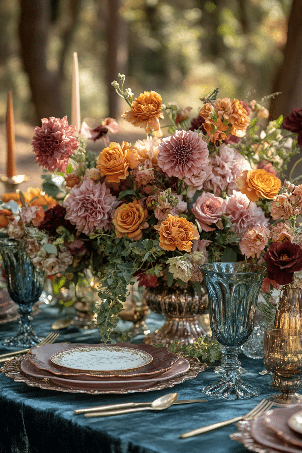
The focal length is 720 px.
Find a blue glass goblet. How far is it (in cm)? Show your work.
Position in the image: (232, 320)
Opposite edges: (230, 398), (233, 263)
Span in the image = √((233 - 230)² + (398 - 263)²) = 135 px
Actual span ≈ 20.2 cm
Distance = focal length × actual span / span in the image = 720 × 20.2 / 135 = 107.7 cm
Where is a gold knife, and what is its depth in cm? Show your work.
Position in the image: (130, 405)
Opposite edges: (73, 411), (207, 399)
Span in the image = √((207 - 73)² + (411 - 399)²) = 135 px
Actual span ≈ 18.6 cm
Distance = focal length × actual span / span in the image = 720 × 18.6 / 135 = 99.2 cm
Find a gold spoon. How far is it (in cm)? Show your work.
Position in the image: (154, 406)
Opposite edges: (84, 416), (178, 397)
Span in the image = √((178 - 84)² + (416 - 397)²) = 96 px
Actual span ≈ 13.3 cm
Distance = focal length × actual span / span in the image = 720 × 13.3 / 96 = 99.8 cm
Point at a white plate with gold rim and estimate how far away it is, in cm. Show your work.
Position in the image: (101, 359)
Opposite edges: (50, 358), (152, 359)
Span in the image = √((152 - 50)² + (359 - 358)²) = 102 px
Actual span ≈ 16.0 cm
Distance = focal length × actual span / span in the image = 720 × 16.0 / 102 = 112.9 cm
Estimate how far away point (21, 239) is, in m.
1.326
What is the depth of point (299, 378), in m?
1.029
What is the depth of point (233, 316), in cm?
106.7
